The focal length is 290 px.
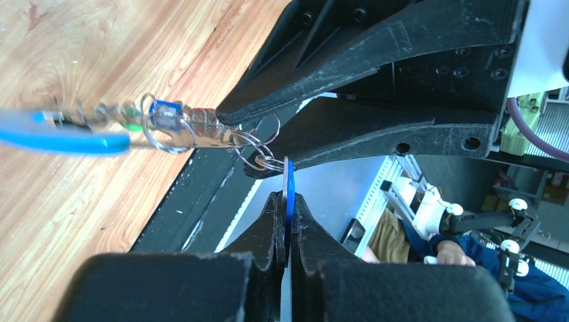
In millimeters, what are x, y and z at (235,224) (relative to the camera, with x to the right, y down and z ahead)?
(-88, 99, 472)

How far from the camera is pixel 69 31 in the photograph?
10.97 inches

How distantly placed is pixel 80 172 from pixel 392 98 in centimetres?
32.6

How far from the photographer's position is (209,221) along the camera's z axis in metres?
0.433

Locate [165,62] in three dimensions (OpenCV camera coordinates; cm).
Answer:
(-14.9, -12.2, 34.6)

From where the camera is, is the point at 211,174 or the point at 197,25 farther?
the point at 211,174

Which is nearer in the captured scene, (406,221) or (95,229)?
(95,229)

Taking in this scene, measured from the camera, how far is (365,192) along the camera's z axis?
29.33 inches

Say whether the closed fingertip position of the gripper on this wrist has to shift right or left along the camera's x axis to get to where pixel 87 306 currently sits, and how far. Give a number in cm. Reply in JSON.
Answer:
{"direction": "left", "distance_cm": 2.0}

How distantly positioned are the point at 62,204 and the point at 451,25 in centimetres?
37.7

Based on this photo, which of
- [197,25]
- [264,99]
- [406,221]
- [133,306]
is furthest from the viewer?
[406,221]

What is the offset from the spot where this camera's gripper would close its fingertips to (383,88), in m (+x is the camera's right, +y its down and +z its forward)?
(0.053, -0.059, 0.010)

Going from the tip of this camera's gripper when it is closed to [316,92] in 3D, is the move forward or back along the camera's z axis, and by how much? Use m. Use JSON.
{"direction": "back", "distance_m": 0.026}

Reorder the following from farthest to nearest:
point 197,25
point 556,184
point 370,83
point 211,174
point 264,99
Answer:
point 556,184 > point 211,174 > point 197,25 > point 370,83 > point 264,99

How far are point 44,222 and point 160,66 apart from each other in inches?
8.25

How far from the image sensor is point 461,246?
3.084ft

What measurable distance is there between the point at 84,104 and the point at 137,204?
0.131 meters

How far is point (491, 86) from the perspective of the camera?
0.128 meters

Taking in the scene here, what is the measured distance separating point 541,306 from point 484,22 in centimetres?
103.8

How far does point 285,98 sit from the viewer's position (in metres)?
0.121

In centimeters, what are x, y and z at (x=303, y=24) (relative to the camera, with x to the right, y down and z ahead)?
(0.7, -7.3, 15.2)

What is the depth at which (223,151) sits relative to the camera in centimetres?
42.6

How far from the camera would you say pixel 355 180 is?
70.0 centimetres

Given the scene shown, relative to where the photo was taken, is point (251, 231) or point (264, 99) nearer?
point (251, 231)

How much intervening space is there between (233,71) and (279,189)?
0.726 ft

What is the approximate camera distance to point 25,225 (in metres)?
0.291

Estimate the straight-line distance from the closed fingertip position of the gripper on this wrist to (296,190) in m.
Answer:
0.410
